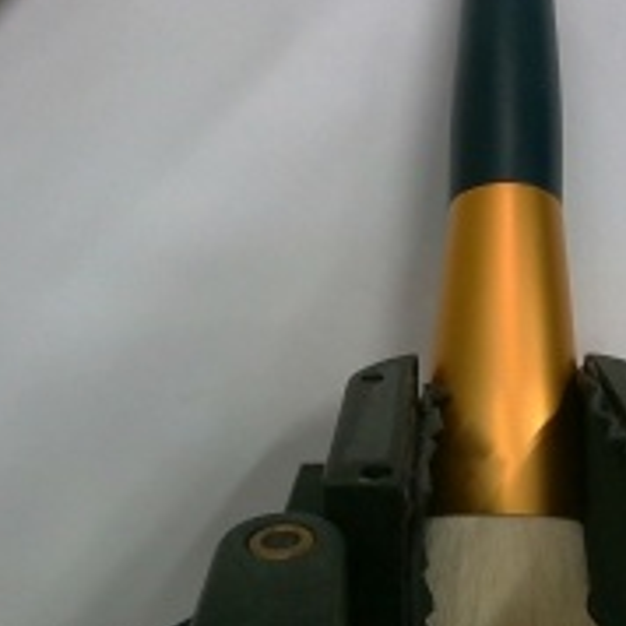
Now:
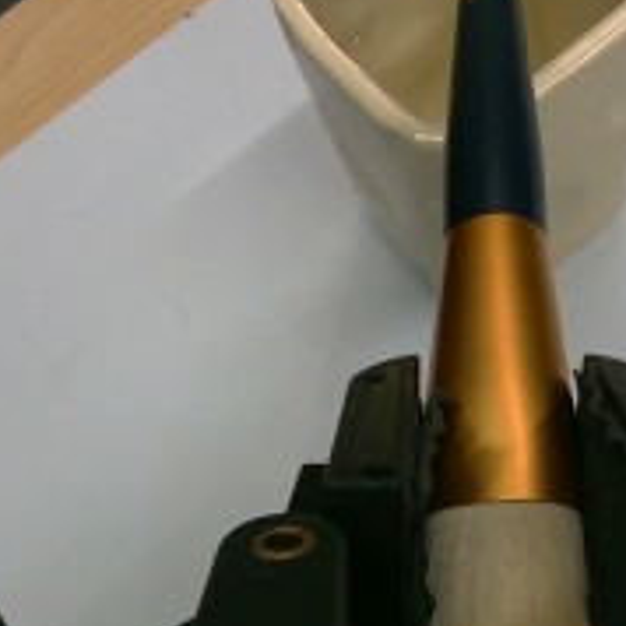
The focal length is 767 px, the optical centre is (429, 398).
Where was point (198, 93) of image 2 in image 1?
out of view
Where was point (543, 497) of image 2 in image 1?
moved
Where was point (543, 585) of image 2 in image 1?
moved
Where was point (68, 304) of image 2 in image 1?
out of view
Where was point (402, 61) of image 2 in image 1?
out of view
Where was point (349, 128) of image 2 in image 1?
out of view
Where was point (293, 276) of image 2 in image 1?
out of view
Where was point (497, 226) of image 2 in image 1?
moved
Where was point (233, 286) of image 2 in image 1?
out of view
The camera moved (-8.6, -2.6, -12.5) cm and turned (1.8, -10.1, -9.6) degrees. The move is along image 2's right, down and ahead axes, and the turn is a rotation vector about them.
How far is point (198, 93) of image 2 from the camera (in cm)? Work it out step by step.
Same point in image 1: out of view, so can't triangulate
Depth by eye ≈ 32.3 cm
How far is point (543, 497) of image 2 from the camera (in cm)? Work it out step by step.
Same point in image 1: it moved, so can't triangulate
Depth by eye ≈ 9.2 cm
